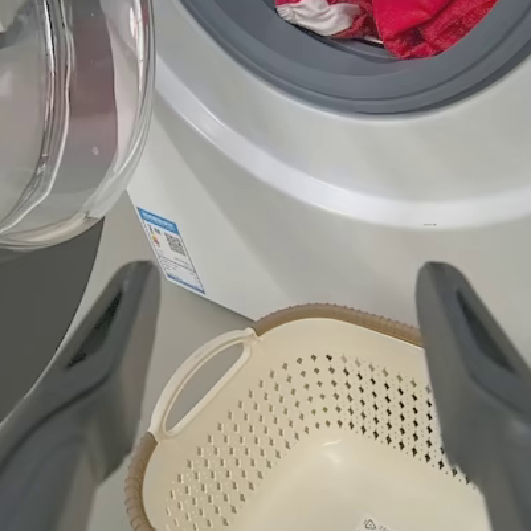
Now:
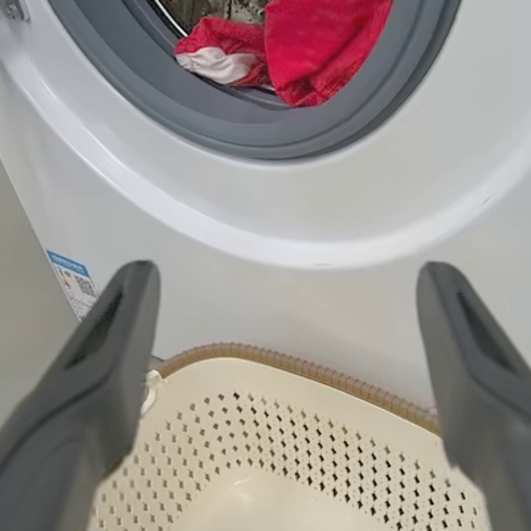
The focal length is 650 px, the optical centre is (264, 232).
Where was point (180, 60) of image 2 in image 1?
[281, 10]
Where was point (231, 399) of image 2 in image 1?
[323, 360]
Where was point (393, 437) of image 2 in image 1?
hidden
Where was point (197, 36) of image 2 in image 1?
out of view
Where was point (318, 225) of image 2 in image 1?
[425, 184]
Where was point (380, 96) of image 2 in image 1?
[508, 43]
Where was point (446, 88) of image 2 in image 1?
out of view
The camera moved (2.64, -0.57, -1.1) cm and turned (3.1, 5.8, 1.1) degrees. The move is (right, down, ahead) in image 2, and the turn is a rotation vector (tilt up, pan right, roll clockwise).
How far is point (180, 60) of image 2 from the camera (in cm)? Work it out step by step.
In image 1: (281, 10)
Lens distortion: small
Corrected for the turn = (281, 10) rotated by (-3.1, -5.8, -1.1) degrees = (211, 48)
Disparity in x = 211 - 180 = 31 px
Pixels from centre = 211 - 264 = -53 px
Depth = (focal length * move right - pixels from centre * move ahead) / disparity = (650 * 2.64 - (-53) * (-1.1)) / 31 = (1716 - 58.3) / 31 = 1657.7 / 31 = 53.5 cm
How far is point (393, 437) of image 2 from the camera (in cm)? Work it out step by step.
In image 1: hidden, so can't triangulate
Depth by eye ≈ 49.2 cm
